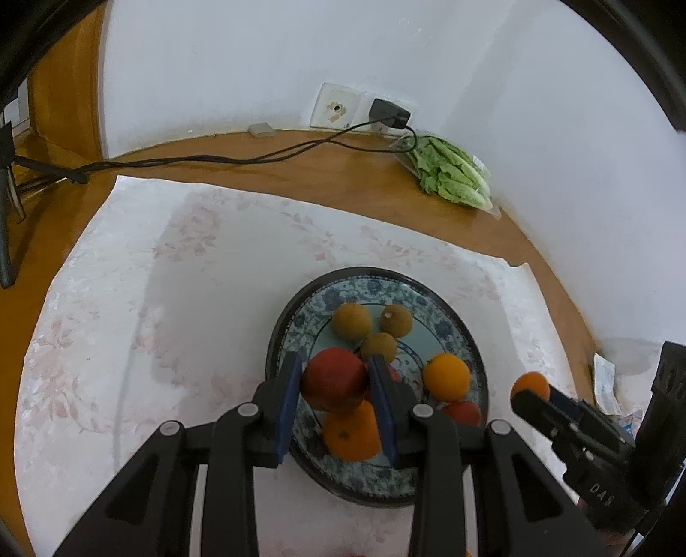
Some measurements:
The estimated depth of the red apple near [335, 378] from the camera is 10.7cm.
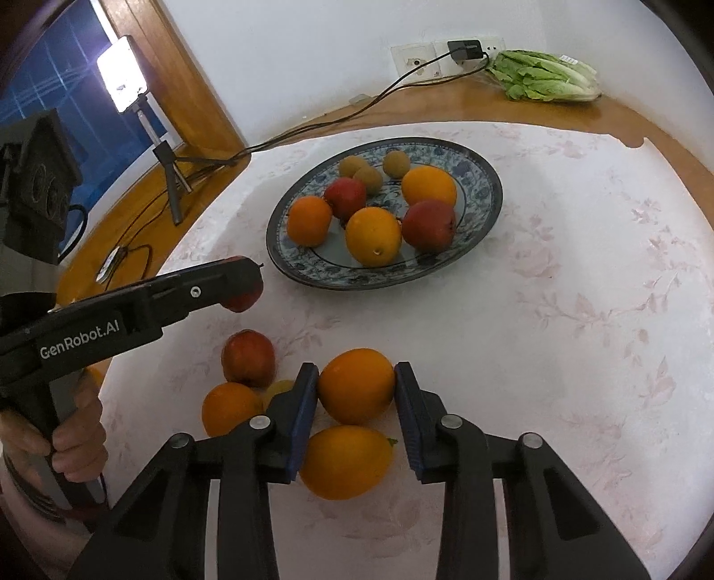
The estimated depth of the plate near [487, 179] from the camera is 16.5cm.
